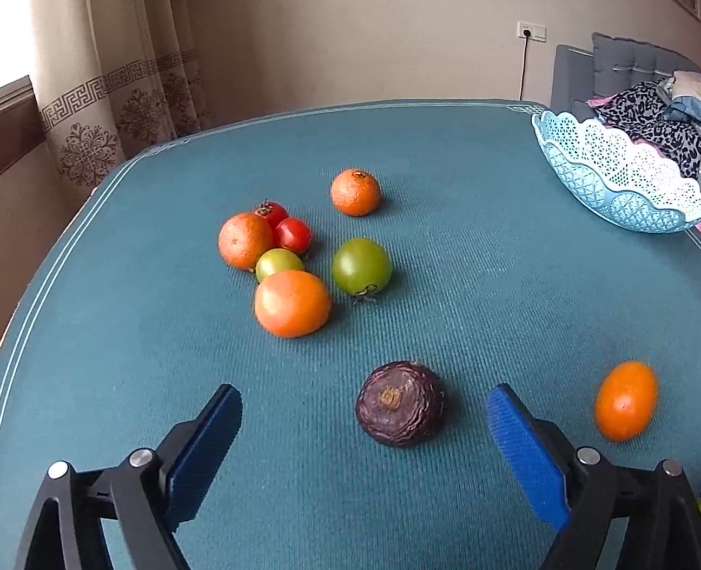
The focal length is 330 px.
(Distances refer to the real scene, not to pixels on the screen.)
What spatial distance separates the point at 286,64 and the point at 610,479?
5.054 ft

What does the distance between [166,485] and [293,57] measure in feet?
4.97

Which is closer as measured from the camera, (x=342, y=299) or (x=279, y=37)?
(x=342, y=299)

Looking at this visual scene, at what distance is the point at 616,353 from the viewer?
156mm

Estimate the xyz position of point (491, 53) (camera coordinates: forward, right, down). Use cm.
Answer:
(120.2, 65.4, -111.4)

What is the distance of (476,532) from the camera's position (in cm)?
10.7

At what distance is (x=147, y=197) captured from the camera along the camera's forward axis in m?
0.33

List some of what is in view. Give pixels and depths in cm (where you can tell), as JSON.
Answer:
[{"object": "light blue lace basket", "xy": [620, 187]}, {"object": "wrinkled dark purple fruit", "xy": [400, 404], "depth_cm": 13.3}, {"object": "teal table", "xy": [474, 279], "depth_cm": 20.9}, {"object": "oval orange fruit", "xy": [625, 401], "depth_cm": 11.0}]

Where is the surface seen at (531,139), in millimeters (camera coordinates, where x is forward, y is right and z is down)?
(383, 250, -206)

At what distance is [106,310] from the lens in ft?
0.69

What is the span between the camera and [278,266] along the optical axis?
197 mm

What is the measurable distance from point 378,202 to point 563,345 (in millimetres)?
171

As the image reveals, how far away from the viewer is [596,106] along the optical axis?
1.11 metres

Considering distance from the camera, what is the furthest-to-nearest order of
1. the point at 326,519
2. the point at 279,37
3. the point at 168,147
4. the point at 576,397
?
the point at 279,37 > the point at 168,147 > the point at 576,397 > the point at 326,519

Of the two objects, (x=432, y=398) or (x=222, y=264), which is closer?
(x=432, y=398)

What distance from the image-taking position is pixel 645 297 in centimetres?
18.0

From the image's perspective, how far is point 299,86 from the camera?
49.68 inches

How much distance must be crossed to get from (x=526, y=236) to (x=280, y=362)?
0.20 m
